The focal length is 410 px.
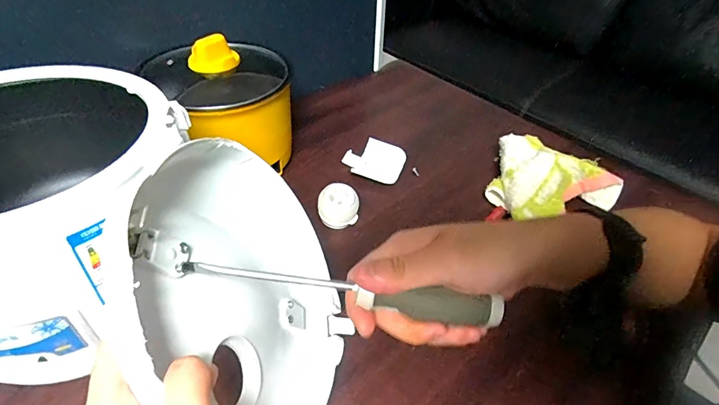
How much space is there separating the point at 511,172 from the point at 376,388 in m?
0.307

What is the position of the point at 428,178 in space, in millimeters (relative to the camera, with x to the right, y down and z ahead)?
(93, -33, 550)

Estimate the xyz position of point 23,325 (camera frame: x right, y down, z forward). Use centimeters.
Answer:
(-20.7, 7.6, 25.0)

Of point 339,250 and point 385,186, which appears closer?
point 339,250

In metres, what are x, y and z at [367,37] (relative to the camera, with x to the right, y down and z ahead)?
(0.016, -0.310, 0.764)

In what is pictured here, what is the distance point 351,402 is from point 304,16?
0.611m

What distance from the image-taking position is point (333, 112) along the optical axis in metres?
0.741

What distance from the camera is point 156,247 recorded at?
0.746 ft

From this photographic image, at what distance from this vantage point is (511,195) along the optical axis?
48.6 centimetres

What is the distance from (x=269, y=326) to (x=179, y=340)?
9.5cm

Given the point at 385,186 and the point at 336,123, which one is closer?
the point at 385,186

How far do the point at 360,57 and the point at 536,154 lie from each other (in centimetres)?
39.6

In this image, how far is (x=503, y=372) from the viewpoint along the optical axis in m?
0.347

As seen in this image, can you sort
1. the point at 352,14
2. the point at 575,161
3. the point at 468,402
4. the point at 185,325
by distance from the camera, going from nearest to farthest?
the point at 185,325 → the point at 468,402 → the point at 575,161 → the point at 352,14

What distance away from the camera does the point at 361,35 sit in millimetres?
756

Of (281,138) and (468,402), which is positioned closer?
(468,402)

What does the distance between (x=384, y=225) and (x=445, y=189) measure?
110mm

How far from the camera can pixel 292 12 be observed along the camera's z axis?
0.690 metres

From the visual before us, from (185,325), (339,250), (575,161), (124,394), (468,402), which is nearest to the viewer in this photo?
(124,394)

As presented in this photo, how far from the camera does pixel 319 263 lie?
376 mm

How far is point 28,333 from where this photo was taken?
25.3 centimetres

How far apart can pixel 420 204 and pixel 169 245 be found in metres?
0.334

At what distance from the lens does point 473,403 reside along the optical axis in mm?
332
